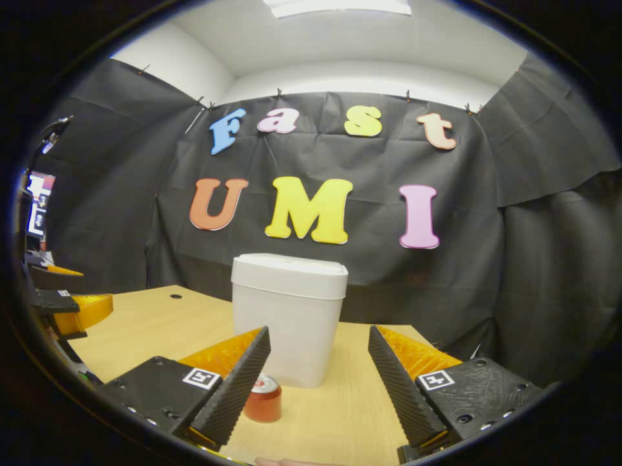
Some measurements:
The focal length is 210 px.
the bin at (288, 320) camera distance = 31 cm
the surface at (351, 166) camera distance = 88 cm
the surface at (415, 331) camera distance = 66 cm
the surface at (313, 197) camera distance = 87 cm
